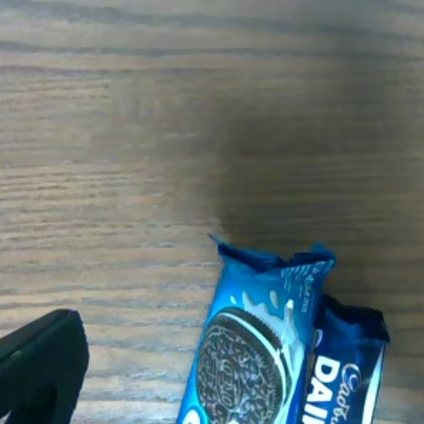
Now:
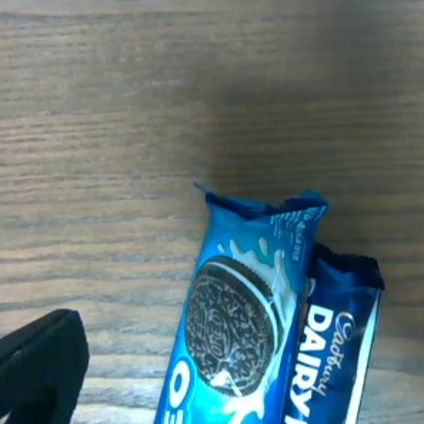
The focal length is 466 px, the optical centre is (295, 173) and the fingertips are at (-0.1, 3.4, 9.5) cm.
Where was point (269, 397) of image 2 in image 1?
out of view
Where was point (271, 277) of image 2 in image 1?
[281, 329]
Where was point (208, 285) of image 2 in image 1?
[219, 336]
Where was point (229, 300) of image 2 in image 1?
[240, 351]
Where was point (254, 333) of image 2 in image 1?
[264, 384]
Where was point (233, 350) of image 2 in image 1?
[243, 401]
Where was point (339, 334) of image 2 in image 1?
[345, 386]
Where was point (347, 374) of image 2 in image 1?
out of view
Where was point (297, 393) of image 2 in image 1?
out of view
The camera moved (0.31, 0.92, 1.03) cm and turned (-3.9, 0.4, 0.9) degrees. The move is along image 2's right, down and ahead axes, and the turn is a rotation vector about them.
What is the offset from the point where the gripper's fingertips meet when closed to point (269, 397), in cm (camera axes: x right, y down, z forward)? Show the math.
Same point in image 1: out of view, so can't triangulate
Estimated depth ≈ 16.7 cm
Right of the camera = (x − centre x) × depth / focal length = (269 − 295) × 16.7 / 466 = -0.9 cm
Down from the camera = (y − centre y) × depth / focal length = (397 − 173) × 16.7 / 466 = 8.0 cm
From the fingertips = (right, down, depth) − fingertips = (-0.9, 8.0, 16.7) − (-0.1, 3.4, 9.5) = (-0.8, 4.6, 7.2) cm
If I closed now, would that point be between the fingertips? no
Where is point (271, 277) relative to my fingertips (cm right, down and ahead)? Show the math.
Same point in image 1: (281, 329)
Lens distortion: small
Without the rotation = (281, 329) rotated by (3.9, -0.4, -0.9) degrees = (280, 295)
Shift in y = 295 − 277 = 18 px
Pixels from centre = 295 − 173 = 122 px
Depth = (focal length × move down − pixels from centre × move ahead) / shift = (466 × 0.92 − 122 × 1.03) / 18 = (428.72 − 125.66) / 18 = 303.06 / 18 = 16.8 cm
Right of the camera = (x − centre x) × depth / focal length = (271 − 295) × 16.8 / 466 = -0.9 cm
Down from the camera = (y − centre y) × depth / focal length = (277 − 173) × 16.8 / 466 = 3.7 cm
From the fingertips = (right, down, depth) − fingertips = (-0.9, 3.7, 16.8) − (-0.1, 3.4, 9.5) = (-0.8, 0.3, 7.3) cm
If I closed now, would that point be between the fingertips? no
